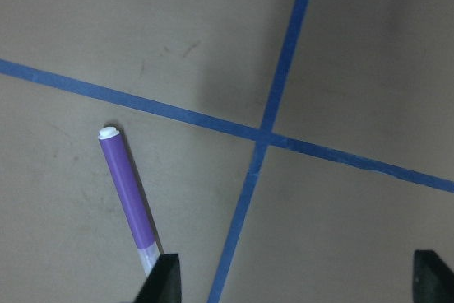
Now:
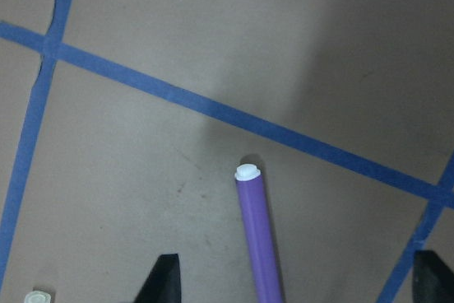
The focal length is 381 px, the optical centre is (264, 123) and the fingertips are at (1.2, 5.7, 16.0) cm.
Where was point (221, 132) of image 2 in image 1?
[83, 104]
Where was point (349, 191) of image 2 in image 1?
[193, 141]
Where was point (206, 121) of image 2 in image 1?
[68, 96]
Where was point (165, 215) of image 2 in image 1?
[46, 178]
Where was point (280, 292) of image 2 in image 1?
[150, 228]
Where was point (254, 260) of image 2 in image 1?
[124, 202]
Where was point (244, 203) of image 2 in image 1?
[108, 157]
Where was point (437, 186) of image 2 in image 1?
[260, 129]
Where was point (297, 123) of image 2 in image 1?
[144, 91]
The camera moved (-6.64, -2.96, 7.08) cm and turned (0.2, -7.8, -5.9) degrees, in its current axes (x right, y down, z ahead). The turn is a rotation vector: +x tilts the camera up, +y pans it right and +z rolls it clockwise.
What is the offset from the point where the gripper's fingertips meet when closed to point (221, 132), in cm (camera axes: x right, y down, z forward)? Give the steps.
Match in image 1: (83, 104)
Lens distortion: small
With the camera's turn undone = (83, 104) rotated by (-0.2, 7.8, 5.9) degrees = (146, 91)
Parallax in x = 146 - 221 = -75 px
Pixels from centre = 146 - 264 = -118 px
Depth = (focal length × move right - pixels from centre × move ahead) / parallax = (381 × (-6.64) - (-118) × 7.08) / (-75) = (-2529.84 - (-835.44)) / (-75) = -1694.4 / (-75) = 22.6 cm
Right of the camera = (x - centre x) × depth / focal length = (221 - 264) × 22.6 / 381 = -2.6 cm
Down from the camera = (y - centre y) × depth / focal length = (132 - 123) × 22.6 / 381 = 0.5 cm
From the fingertips = (right, down, depth) - fingertips = (-2.6, 0.5, 22.6) - (1.2, 5.7, 16.0) = (-3.8, -5.2, 6.6) cm
Would closing now pinch that exact spot? no
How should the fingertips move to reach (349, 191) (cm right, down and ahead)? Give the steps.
Match in image 1: (193, 141)
Lens distortion: small
With the camera's turn undone = (193, 141) rotated by (-0.2, 7.8, 5.9) degrees = (244, 137)
Parallax in x = 244 - 349 = -105 px
Pixels from centre = 244 - 264 = -20 px
Depth = (focal length × move right - pixels from centre × move ahead) / parallax = (381 × (-6.64) - (-20) × 7.08) / (-105) = (-2529.84 - (-141.6)) / (-105) = -2388.24 / (-105) = 22.7 cm
Right of the camera = (x - centre x) × depth / focal length = (349 - 264) × 22.7 / 381 = 5.1 cm
Down from the camera = (y - centre y) × depth / focal length = (191 - 123) × 22.7 / 381 = 4.1 cm
From the fingertips = (right, down, depth) - fingertips = (5.1, 4.1, 22.7) - (1.2, 5.7, 16.0) = (3.9, -1.6, 6.7) cm
Would closing now pinch that exact spot? no
